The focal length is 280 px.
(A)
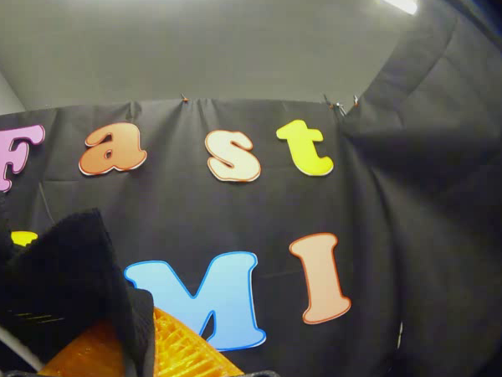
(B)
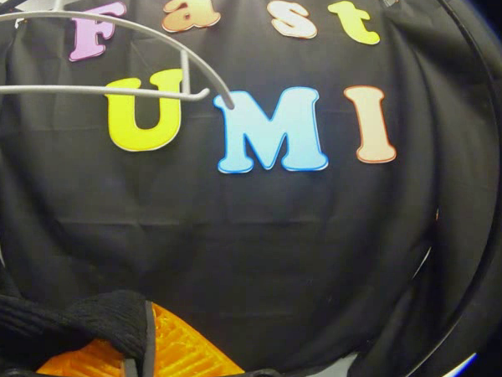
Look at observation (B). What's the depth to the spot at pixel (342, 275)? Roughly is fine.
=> Close to 866 mm.
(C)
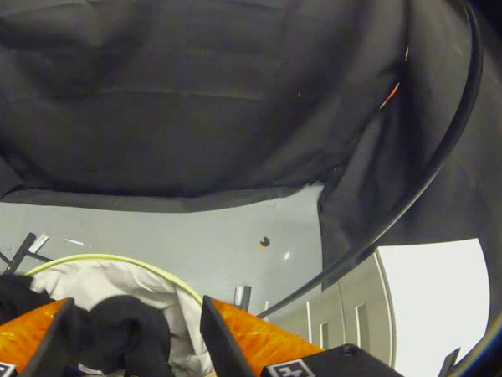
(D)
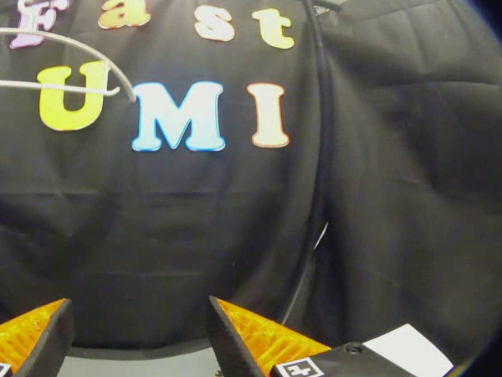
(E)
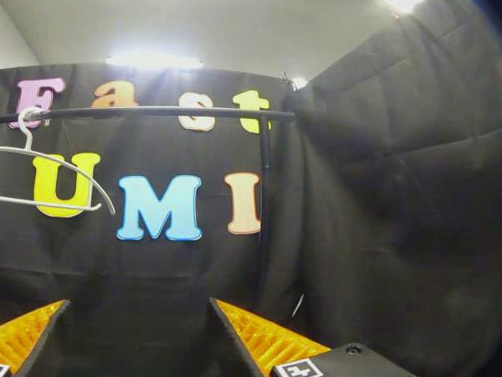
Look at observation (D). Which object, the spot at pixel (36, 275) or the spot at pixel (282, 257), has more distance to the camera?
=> The farther one is the spot at pixel (282, 257).
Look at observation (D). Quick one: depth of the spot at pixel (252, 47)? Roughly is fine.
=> Depth: 1040 mm.
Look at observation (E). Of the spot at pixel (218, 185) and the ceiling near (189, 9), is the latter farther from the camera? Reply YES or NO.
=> YES
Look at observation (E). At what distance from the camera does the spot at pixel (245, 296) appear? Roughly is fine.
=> Approximately 1083 mm.
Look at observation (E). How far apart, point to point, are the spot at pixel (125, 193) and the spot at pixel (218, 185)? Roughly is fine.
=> It comes to 394 mm.
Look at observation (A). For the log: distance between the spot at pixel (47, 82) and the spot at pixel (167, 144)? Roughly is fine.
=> About 1931 mm.
